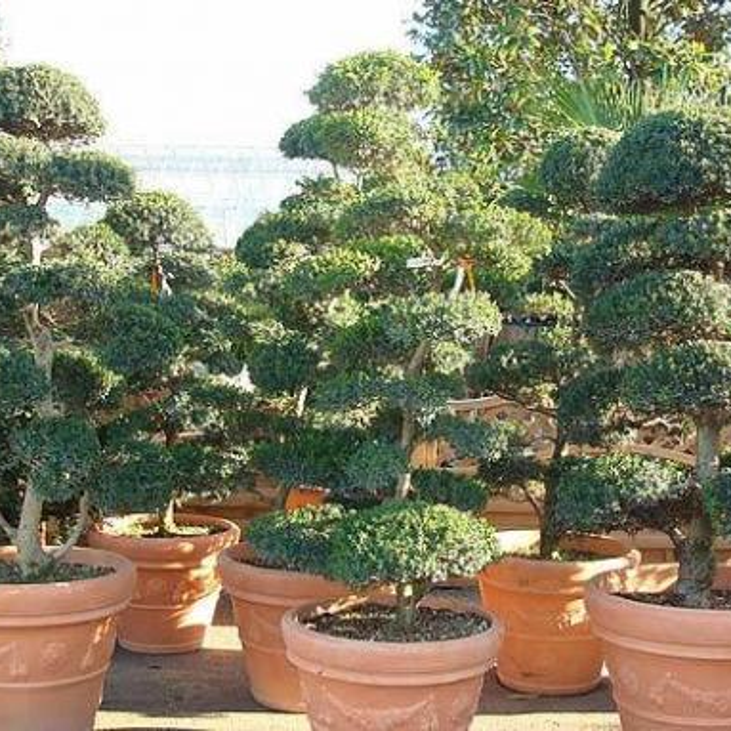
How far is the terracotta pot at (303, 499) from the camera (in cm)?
503.5
